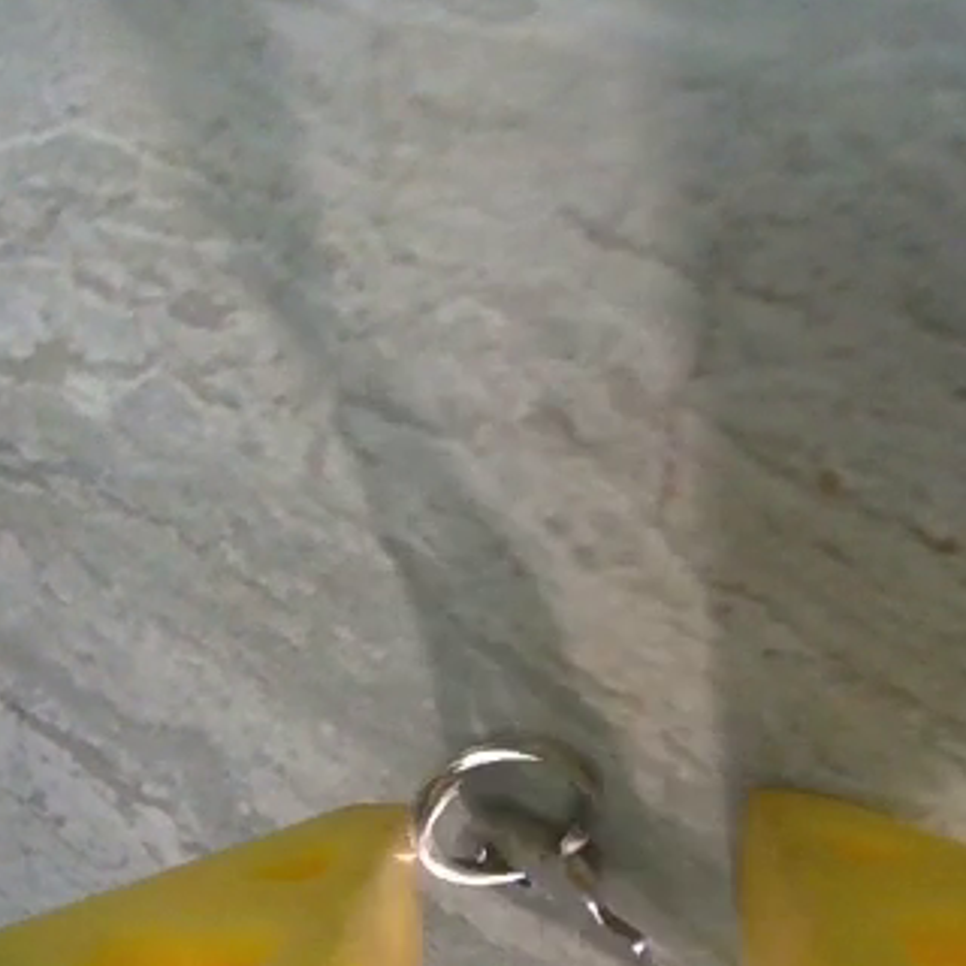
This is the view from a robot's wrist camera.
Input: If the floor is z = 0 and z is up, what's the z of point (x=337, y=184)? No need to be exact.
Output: 0 cm
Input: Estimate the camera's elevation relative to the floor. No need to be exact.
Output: 7 cm
